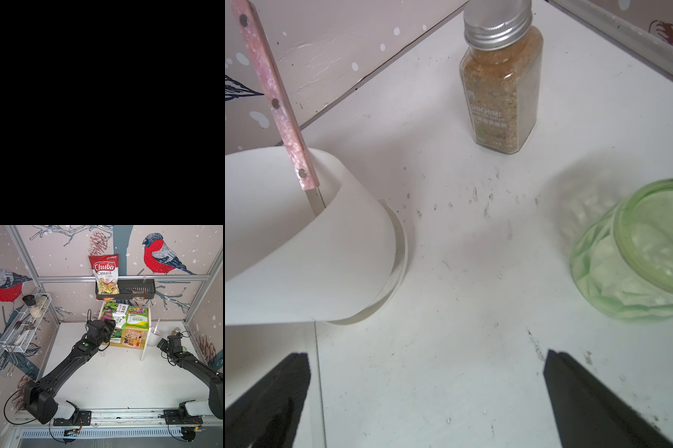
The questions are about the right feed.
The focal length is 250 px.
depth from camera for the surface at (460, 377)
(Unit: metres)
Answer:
0.20 m
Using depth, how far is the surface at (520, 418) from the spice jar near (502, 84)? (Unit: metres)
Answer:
0.22 m
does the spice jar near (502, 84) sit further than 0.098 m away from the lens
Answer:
yep
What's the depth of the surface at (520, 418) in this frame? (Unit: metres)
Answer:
0.18 m
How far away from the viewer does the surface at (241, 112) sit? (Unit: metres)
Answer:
0.35 m
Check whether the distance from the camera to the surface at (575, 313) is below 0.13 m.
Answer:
nope
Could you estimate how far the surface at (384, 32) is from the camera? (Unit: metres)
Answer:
0.37 m
